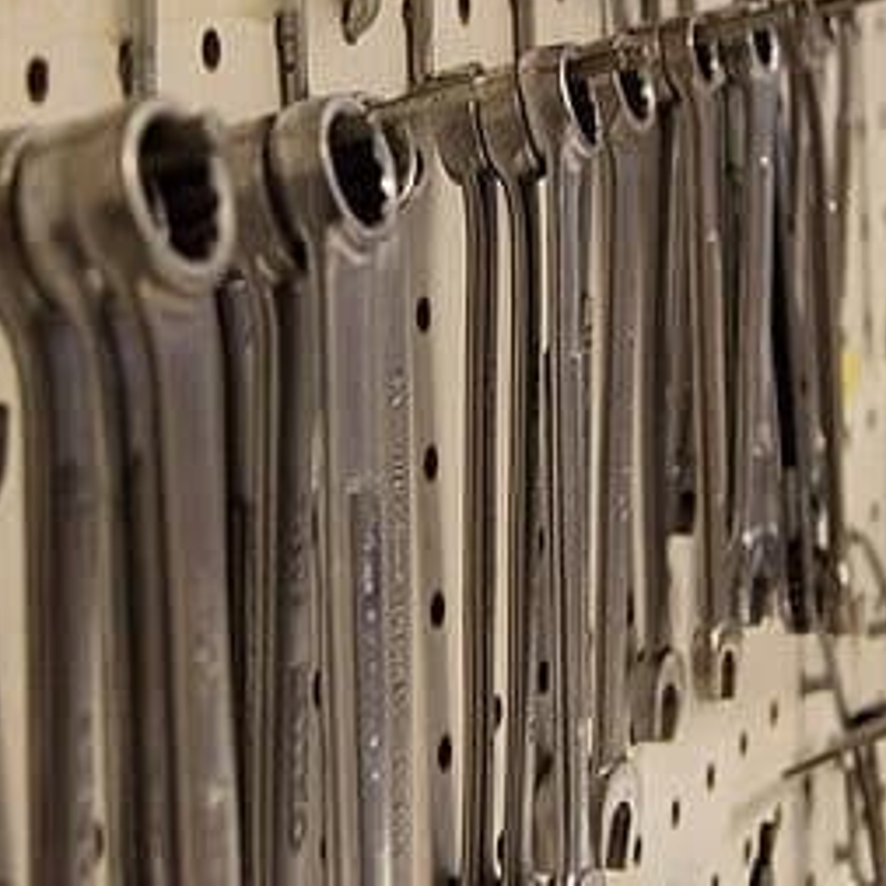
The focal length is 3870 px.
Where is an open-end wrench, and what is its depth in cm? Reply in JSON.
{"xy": [621, 428], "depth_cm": 77.1}
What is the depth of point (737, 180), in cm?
81.8
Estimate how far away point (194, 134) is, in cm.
59.6
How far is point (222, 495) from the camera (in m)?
0.606
